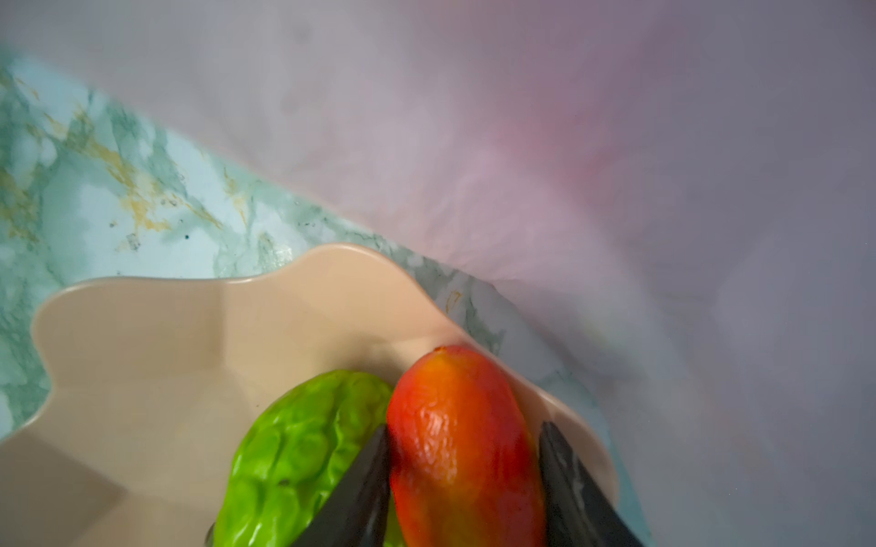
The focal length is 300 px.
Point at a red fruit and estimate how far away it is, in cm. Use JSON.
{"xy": [463, 479], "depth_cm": 7.5}
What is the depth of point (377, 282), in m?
0.11
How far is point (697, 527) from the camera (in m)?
0.15
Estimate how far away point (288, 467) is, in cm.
9.2
